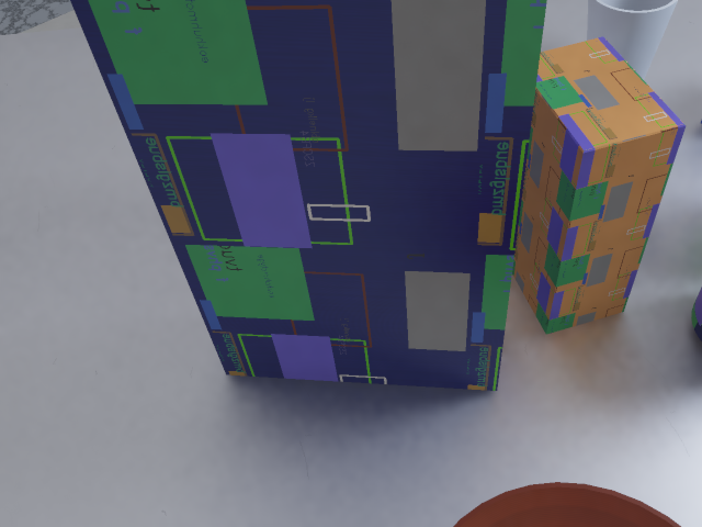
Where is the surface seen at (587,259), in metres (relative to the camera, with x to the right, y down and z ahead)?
(0.151, -0.002, 0.470)

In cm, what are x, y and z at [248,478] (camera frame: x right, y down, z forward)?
(-6.7, 13.9, 47.7)

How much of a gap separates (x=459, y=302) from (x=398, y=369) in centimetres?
8.7

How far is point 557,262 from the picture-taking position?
0.469 meters

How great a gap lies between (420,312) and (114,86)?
0.214 m

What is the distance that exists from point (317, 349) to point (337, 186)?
0.155 m

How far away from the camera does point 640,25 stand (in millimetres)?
622

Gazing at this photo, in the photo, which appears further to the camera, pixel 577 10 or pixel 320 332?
pixel 577 10

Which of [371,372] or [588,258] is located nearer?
[588,258]

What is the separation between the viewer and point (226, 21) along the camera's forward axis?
30.1 cm

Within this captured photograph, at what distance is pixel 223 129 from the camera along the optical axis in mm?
347

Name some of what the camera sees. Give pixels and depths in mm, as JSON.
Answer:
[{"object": "box", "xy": [590, 183], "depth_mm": 415}]

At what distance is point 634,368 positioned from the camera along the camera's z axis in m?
0.503

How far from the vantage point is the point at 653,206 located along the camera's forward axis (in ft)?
1.468

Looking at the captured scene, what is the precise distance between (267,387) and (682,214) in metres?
0.356

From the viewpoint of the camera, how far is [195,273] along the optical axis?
1.437 ft

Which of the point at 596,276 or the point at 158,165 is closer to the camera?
the point at 158,165

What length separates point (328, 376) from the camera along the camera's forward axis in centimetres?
51.2
